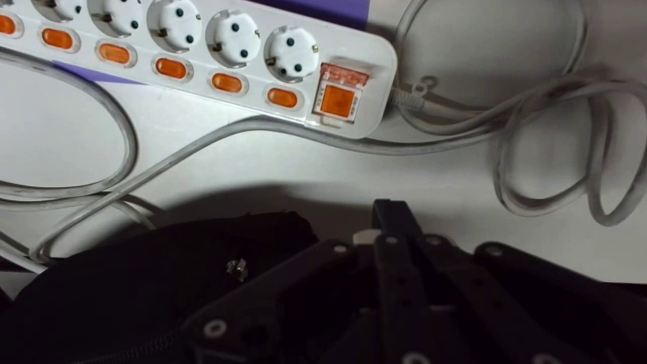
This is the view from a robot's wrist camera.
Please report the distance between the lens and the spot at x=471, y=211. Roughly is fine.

34 centimeters.

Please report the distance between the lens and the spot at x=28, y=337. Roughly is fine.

25 centimeters.

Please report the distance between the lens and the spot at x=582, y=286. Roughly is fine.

10 centimeters.

